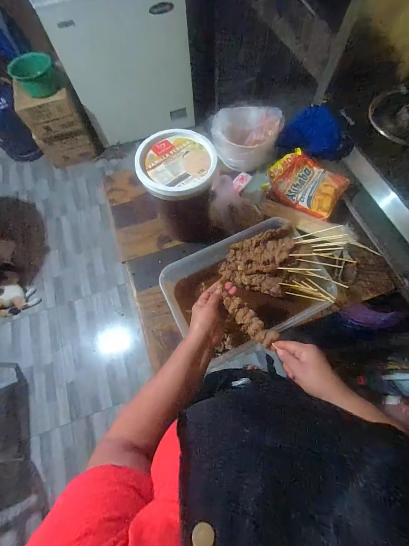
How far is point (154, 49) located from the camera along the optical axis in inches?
55.99

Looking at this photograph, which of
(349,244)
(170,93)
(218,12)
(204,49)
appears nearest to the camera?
(349,244)

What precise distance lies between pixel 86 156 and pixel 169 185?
5.190ft

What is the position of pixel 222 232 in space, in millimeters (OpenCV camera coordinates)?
(52, -116, 711)

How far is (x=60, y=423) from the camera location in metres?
1.19

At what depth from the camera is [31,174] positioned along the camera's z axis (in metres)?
1.74

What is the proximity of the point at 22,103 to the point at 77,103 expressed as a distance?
29.0cm

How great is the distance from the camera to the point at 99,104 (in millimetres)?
1576

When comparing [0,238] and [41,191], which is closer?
[0,238]

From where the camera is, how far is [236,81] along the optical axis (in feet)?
5.34

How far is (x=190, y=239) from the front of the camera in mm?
716

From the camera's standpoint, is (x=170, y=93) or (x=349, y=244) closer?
(x=349, y=244)

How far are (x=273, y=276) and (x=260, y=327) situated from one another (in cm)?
17.6

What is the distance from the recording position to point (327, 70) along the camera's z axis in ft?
2.67

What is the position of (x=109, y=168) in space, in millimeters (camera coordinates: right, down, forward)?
(-702, -773, 1824)

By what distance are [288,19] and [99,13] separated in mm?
955

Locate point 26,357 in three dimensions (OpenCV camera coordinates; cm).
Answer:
(-94.7, 44.6, 130.9)

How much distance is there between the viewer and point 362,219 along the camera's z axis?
716 millimetres

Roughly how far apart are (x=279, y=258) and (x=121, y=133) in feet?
5.59

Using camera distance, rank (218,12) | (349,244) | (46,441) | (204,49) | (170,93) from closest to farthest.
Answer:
(349,244) → (46,441) → (218,12) → (204,49) → (170,93)

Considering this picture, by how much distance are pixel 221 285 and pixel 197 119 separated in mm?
1766

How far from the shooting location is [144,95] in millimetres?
1642

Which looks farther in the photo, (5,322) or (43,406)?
(5,322)
